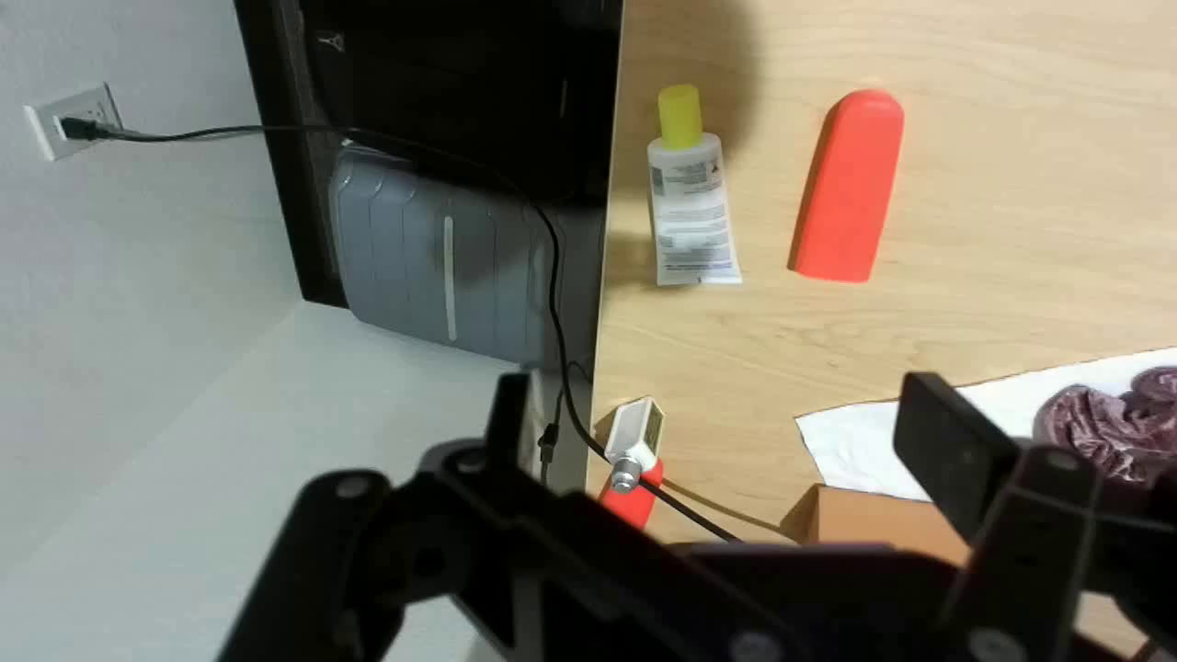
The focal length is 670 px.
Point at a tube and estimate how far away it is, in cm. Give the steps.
Position in the image: (691, 206)
Endpoints: (649, 189), (724, 182)
Span in pixels = sqrt((724 - 649)**2 + (189 - 182)**2) = 75 px
Real span ~ 4.2 cm
Depth = focal length * real span / span in pixels = 670 * 4.2 / 75 = 37.5 cm
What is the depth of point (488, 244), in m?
1.118
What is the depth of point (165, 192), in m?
1.014
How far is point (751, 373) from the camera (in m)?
0.469
